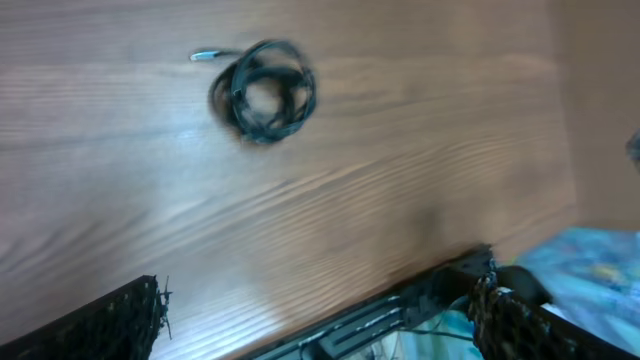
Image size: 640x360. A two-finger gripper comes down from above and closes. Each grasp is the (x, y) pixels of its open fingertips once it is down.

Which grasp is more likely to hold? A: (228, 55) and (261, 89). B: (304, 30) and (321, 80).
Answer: A

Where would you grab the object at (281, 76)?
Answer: [[264, 96], [274, 53]]

